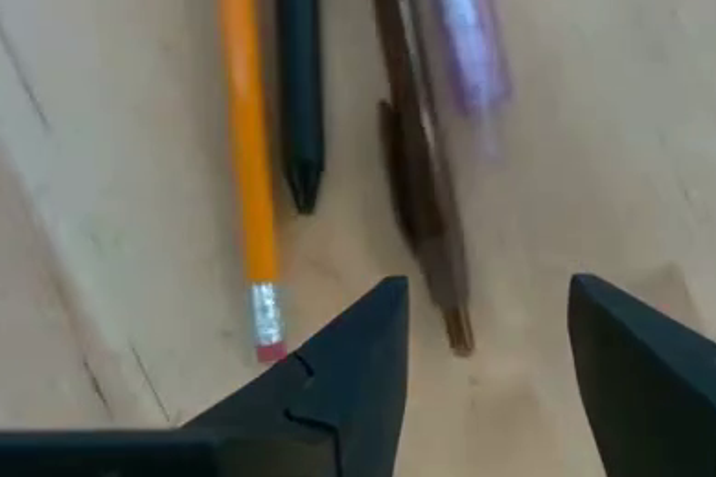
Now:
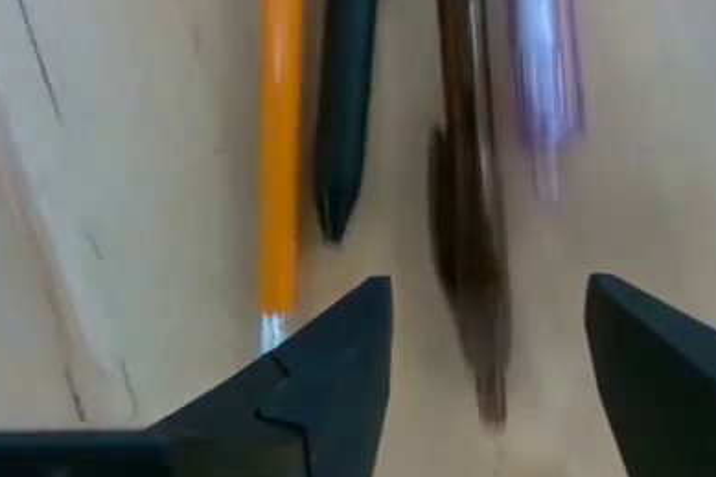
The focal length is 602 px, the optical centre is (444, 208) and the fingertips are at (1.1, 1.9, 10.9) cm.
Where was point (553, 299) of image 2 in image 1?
[502, 240]
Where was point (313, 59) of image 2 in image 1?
[270, 56]
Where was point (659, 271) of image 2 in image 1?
[589, 209]
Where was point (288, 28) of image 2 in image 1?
[243, 33]
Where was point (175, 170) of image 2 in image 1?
[159, 167]
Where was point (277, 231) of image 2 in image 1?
[255, 210]
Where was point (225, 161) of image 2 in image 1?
[203, 154]
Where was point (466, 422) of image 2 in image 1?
[439, 356]
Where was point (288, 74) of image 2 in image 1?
[249, 71]
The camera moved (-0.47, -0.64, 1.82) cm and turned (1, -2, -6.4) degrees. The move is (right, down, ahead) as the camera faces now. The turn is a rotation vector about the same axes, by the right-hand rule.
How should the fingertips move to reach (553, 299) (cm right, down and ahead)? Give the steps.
Match in image 1: (502, 240)
Lens distortion: small
Corrected for the turn = (502, 240) rotated by (-1, 2, 6.4) degrees = (519, 258)
Disparity in y = 258 − 299 = -41 px
Pixels from centre = 258 − 208 = 50 px
Depth = (focal length × move down − pixels from centre × move ahead) / disparity = (602 × (-0.64) − 50 × 1.82) / (-41) = (-385.28 − 91) / (-41) = -476.28 / (-41) = 11.6 cm
Right of the camera = (x − centre x) × depth / focal length = (553 − 444) × 11.6 / 602 = 2.1 cm
Down from the camera = (y − centre y) × depth / focal length = (299 − 208) × 11.6 / 602 = 1.8 cm
From the fingertips = (right, down, depth) − fingertips = (2.1, 1.8, 11.6) − (1.1, 1.9, 10.9) = (1.0, -0.1, 0.7) cm
Between the fingers? maybe
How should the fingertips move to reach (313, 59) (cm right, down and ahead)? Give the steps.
Match in image 1: (270, 56)
Lens distortion: small
Corrected for the turn = (270, 56) rotated by (-1, 2, 6.4) degrees = (310, 51)
Disparity in y = 51 − 59 = -8 px, too small to triangulate
Depth ≈ 11.8 cm
Right of the camera = (x − centre x) × depth / focal length = (313 − 444) × 11.8 / 602 = -2.6 cm
Down from the camera = (y − centre y) × depth / focal length = (59 − 208) × 11.8 / 602 = -2.9 cm
From the fingertips = (right, down, depth) − fingertips = (-2.6, -2.9, 11.8) − (1.1, 1.9, 10.9) = (-3.7, -4.8, 0.9) cm
Between the fingers? no
